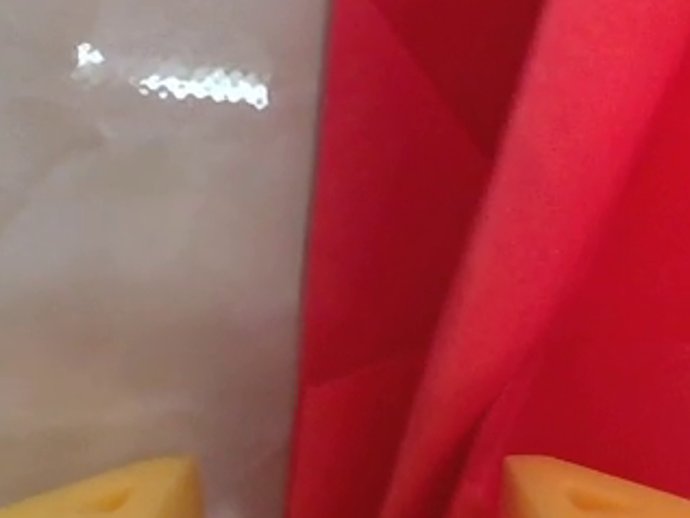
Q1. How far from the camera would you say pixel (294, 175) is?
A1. 9.1cm.

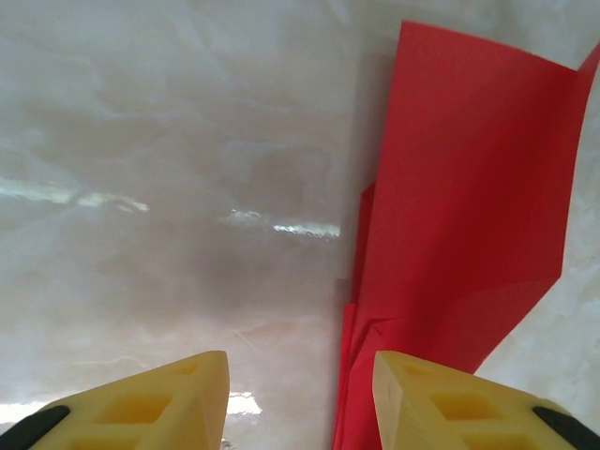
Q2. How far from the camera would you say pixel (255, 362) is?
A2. 13.5cm.

